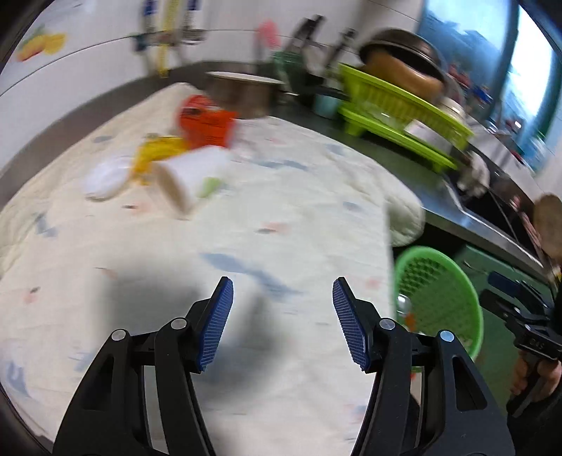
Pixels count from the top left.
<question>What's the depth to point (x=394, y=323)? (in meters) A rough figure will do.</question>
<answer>approx. 0.07 meters</answer>
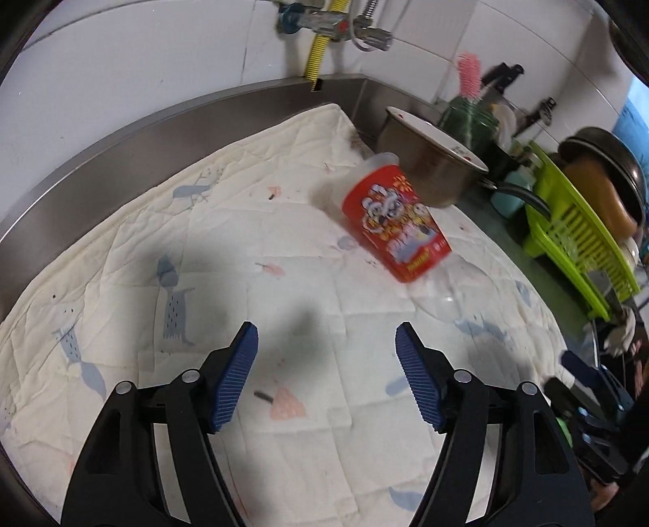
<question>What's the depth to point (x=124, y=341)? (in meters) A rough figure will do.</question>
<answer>approx. 0.14 meters</answer>
